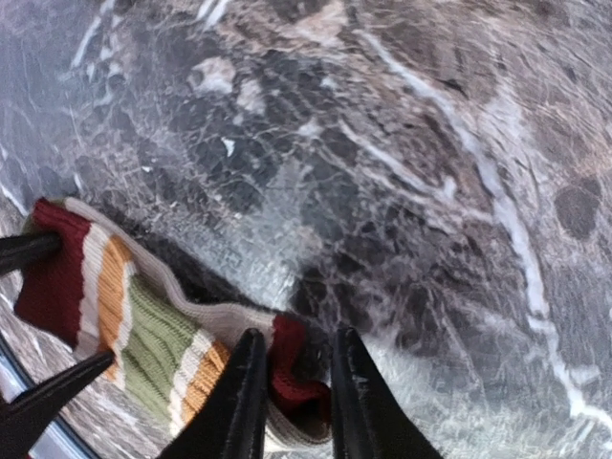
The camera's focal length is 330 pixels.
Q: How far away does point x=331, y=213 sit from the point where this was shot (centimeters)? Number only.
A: 8.9
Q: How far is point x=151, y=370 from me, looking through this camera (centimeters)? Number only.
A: 11.3
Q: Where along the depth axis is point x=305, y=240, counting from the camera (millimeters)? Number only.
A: 94
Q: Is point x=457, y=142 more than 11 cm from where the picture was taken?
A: no
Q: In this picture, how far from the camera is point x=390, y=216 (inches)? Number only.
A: 3.3
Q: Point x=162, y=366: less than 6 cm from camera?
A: no
